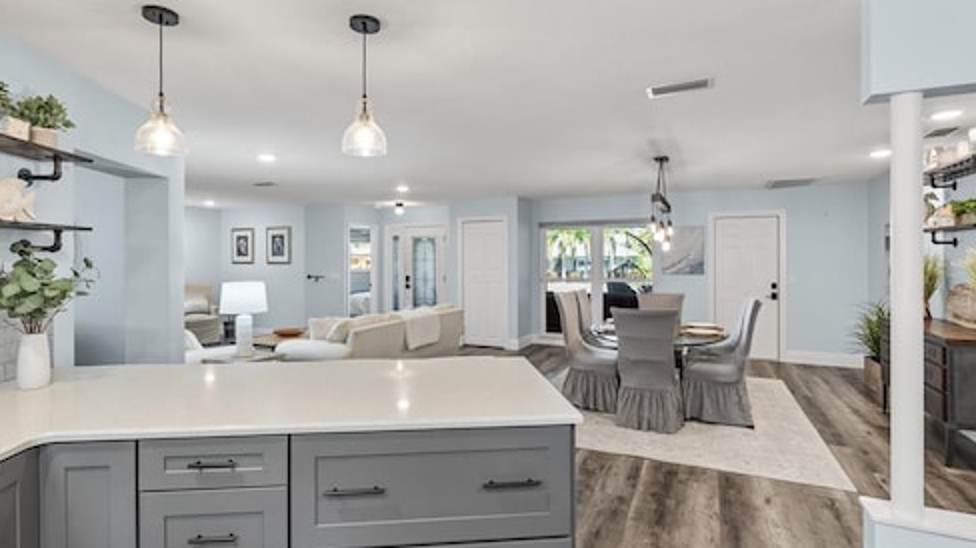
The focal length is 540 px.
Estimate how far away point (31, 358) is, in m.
2.033
